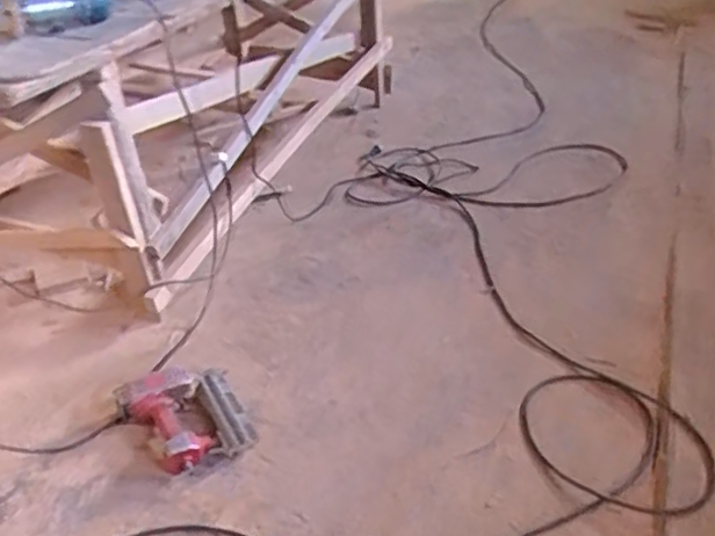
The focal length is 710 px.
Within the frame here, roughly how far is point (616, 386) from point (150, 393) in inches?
40.58

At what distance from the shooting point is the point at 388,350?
1.74 metres

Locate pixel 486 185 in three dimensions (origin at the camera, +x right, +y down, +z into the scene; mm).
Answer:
(478, -306, 2595)

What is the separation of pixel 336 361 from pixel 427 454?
38.6cm

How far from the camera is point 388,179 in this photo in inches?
108.60

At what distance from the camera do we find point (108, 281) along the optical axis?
6.860 ft

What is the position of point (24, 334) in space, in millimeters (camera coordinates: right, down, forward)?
(-880, 177, 1933)

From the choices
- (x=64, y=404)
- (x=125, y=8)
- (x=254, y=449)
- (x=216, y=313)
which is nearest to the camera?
(x=254, y=449)

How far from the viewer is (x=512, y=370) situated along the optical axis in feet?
5.43

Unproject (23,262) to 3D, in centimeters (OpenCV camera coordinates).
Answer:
(-99.9, -1.6, 218.7)

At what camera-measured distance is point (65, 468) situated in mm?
1488

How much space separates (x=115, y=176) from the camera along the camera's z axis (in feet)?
5.79

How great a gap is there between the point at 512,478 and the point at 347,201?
4.851ft

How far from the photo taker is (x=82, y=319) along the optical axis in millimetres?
1920

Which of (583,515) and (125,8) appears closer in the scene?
(583,515)

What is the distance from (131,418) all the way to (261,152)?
4.872 feet

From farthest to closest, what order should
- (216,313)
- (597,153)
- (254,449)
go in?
(597,153), (216,313), (254,449)

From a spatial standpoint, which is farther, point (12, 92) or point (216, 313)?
point (216, 313)

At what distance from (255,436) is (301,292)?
0.63m

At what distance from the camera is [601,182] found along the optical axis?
269.1cm

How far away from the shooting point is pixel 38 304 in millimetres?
1944

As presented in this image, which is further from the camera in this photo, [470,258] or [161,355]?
[470,258]

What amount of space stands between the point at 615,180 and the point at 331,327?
142.9 centimetres
